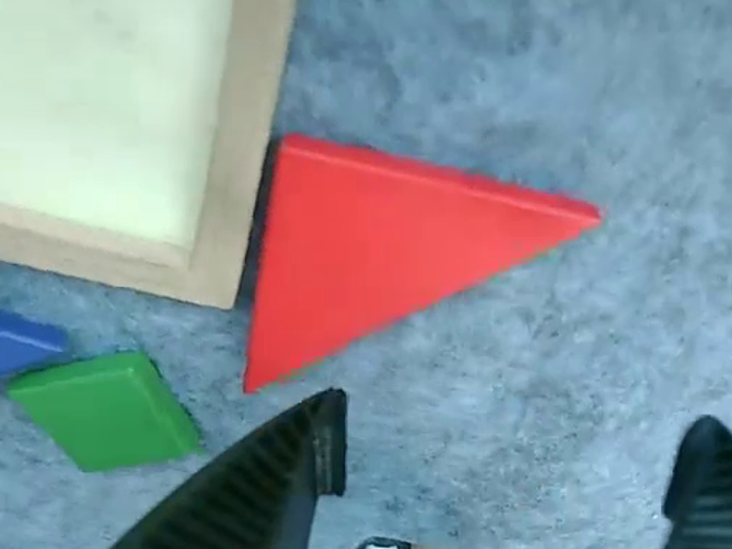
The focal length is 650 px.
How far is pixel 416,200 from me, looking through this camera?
13.3 cm
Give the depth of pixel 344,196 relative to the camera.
13.3 cm
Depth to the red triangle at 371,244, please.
13.9 cm
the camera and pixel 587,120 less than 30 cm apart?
yes
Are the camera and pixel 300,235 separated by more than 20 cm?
no
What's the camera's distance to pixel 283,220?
13.6 cm
